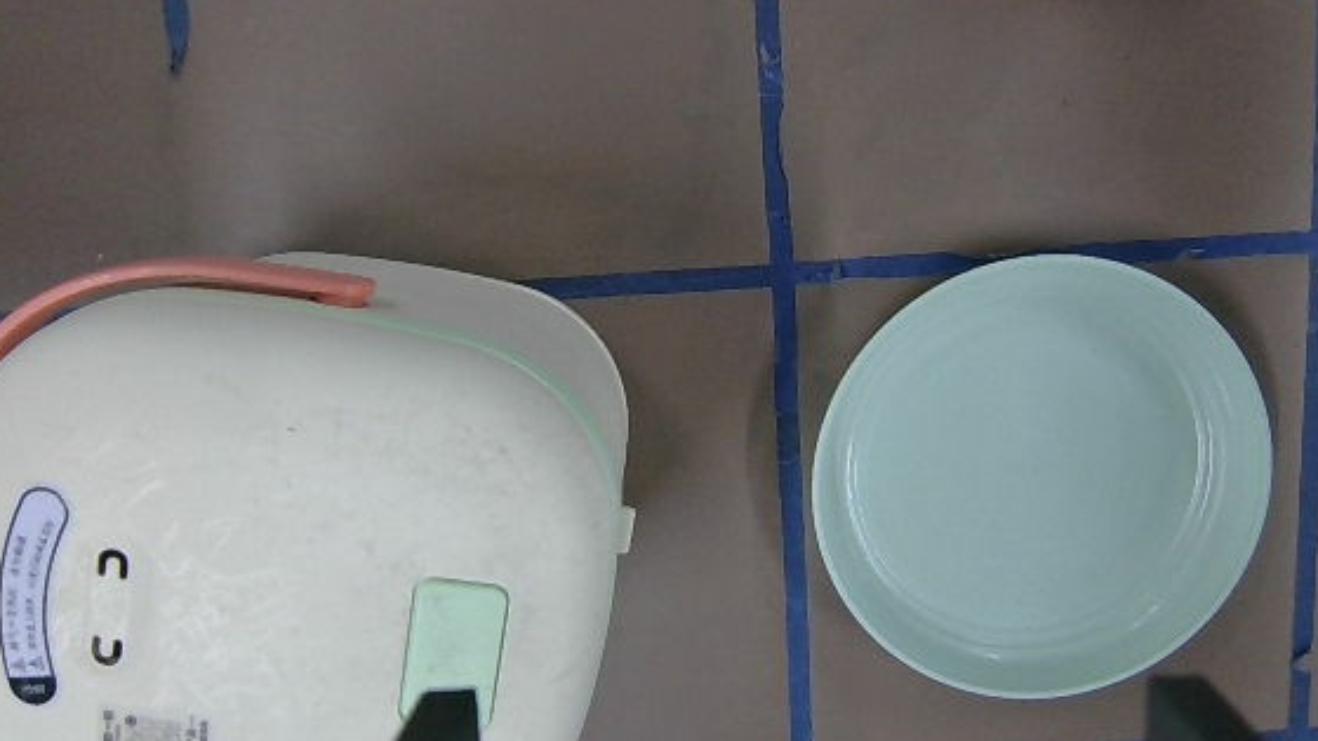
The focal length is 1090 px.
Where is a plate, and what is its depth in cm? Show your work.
Location: (1041, 462)
Edges: (815, 477), (1269, 477)
Span in the image = 1269 - 815 = 454 px
Physical span ≈ 20.2 cm
Distance = focal length * physical span / span in the image = 1090 * 20.2 / 454 = 48.5 cm
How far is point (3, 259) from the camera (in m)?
0.46
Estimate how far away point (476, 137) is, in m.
0.46
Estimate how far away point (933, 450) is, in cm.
47.9
